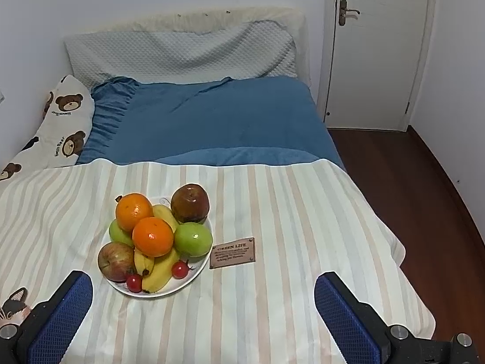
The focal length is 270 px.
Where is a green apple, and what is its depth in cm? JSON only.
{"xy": [193, 239], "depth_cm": 39.5}
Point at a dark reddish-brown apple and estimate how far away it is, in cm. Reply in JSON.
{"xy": [190, 204], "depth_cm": 42.7}
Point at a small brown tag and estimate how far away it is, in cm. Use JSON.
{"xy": [232, 252], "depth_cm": 41.3}
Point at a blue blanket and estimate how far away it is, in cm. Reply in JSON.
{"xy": [213, 122], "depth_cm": 123.1}
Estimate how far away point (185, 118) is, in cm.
128.9
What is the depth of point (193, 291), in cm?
38.6
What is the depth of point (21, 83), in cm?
112.3
